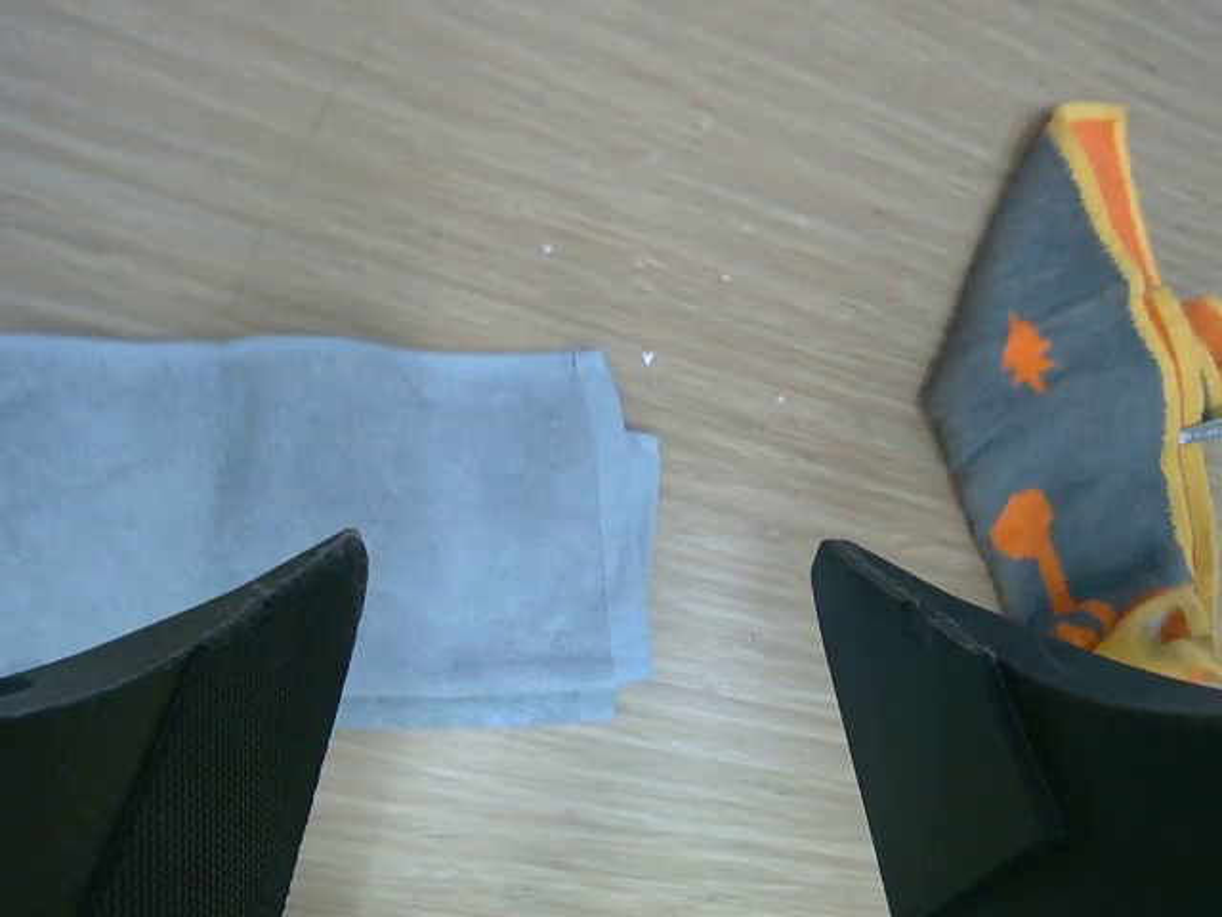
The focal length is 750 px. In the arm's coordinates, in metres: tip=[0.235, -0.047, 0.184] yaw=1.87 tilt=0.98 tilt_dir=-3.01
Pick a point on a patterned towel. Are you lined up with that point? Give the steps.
Patterned towel: pixel (1062, 449)
Where the gripper would land, going straight down: (502, 538)
Offset right in the picture ≈ 0.274 m
Offset up in the picture ≈ 0.043 m
Picture right, in the arm's axes = (cos(yaw), sin(yaw)) = (cos(1.87), sin(1.87)) = (-0.295, 0.956)
Picture up, in the arm's axes = (-sin(yaw), cos(yaw)) = (-0.956, -0.295)
Move = offset right * picture right + offset up * picture up = 0.274 * (-0.295, 0.956) + 0.043 * (-0.956, -0.295) = (-0.122, 0.249) m
New position = tip + move = (0.235, -0.047) + (-0.122, 0.249) = (0.113, 0.202) m
Distance to move = sqrt((-0.122)^2 + 0.249^2) = 0.277 m
Lined up (within 0.02 m)? 0.277 >= 0.02, so no
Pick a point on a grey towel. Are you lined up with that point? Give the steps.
Grey towel: pixel (325, 507)
Where the gripper would land, going straight down: (502, 538)
Offset right in the picture ≈ -0.070 m
Offset up in the picture ≈ 0.012 m
Picture right, in the arm's axes = (cos(yaw), sin(yaw)) = (cos(1.87), sin(1.87)) = (-0.295, 0.956)
Picture up, in the arm's axes = (-sin(yaw), cos(yaw)) = (-0.956, -0.295)
Move = offset right * picture right + offset up * picture up = -0.070 * (-0.295, 0.956) + 0.012 * (-0.956, -0.295) = (0.009, -0.070) m
New position = tip + move = (0.235, -0.047) + (0.009, -0.070) = (0.244, -0.117) m
Distance to move = sqrt(0.009^2 + (-0.070)^2) = 0.071 m
Lined up (within 0.02 m)? 0.071 >= 0.02, so no
